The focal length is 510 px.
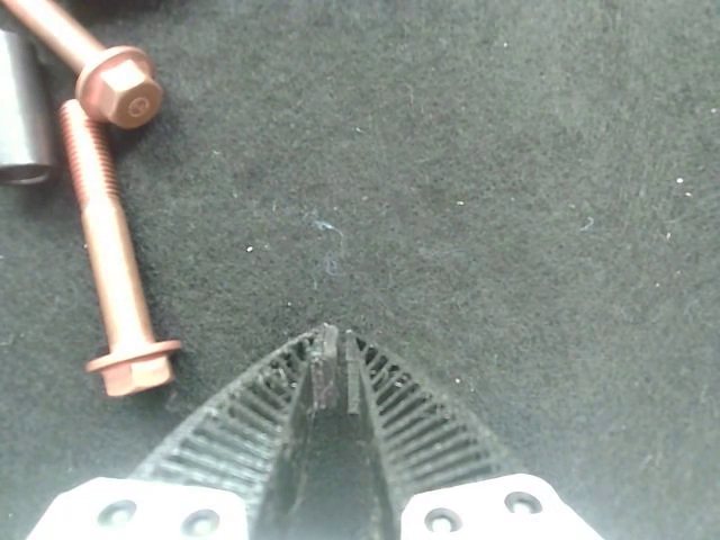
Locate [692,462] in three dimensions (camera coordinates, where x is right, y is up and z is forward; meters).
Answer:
(0.084, -0.050, 0.127)

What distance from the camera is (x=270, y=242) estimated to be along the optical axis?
0.137 m

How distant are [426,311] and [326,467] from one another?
46 millimetres

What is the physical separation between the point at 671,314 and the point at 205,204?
0.409 ft

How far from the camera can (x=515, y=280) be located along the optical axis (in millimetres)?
133

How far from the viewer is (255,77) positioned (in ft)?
0.459

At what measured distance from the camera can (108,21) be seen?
5.64 inches

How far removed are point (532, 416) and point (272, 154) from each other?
9.6cm

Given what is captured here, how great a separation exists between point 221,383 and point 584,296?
0.098 meters

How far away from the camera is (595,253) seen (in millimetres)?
132

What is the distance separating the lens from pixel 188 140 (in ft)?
0.459

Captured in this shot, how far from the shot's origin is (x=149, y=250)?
0.452 feet

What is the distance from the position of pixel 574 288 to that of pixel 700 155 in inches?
1.82

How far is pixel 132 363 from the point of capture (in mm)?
123

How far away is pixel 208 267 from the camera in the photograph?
0.136 meters

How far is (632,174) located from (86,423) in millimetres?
159

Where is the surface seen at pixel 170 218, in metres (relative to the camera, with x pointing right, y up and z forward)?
(-0.049, 0.011, 0.137)

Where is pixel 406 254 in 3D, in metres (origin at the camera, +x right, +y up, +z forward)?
(0.014, 0.002, 0.135)
